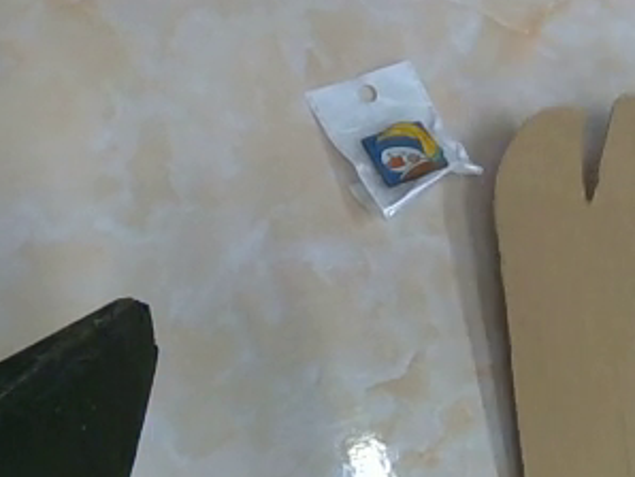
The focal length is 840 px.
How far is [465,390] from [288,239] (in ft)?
0.294

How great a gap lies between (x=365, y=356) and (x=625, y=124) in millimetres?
161

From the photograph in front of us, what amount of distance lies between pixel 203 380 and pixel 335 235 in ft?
0.244

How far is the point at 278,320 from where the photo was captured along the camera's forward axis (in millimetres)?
304

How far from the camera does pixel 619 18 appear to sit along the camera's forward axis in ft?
1.340

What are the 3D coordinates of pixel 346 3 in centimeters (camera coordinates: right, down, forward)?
(1.3, -10.1, 35.5)

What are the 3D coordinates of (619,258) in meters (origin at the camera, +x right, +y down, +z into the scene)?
(0.132, 0.009, 0.355)

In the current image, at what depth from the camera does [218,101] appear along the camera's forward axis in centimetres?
32.2

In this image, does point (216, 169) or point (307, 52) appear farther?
point (307, 52)

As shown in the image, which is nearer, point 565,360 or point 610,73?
point 565,360

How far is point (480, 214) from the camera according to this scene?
13.64 inches

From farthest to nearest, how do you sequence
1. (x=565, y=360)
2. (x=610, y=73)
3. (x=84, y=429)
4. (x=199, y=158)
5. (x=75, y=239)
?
(x=610, y=73), (x=565, y=360), (x=199, y=158), (x=75, y=239), (x=84, y=429)

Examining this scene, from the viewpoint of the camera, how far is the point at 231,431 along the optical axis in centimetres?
28.8

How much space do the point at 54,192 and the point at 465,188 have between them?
162 mm

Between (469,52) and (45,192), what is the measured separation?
0.630 ft

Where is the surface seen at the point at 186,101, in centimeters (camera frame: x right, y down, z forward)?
(-4.9, -5.2, 31.8)

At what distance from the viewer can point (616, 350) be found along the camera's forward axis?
34.6cm

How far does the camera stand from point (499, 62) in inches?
14.72

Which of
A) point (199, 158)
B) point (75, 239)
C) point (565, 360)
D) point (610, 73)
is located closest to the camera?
point (75, 239)

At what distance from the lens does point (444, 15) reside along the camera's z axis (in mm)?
371

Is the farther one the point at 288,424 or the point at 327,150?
the point at 327,150

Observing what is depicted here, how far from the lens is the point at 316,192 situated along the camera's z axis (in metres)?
0.324

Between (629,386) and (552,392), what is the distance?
4.0cm
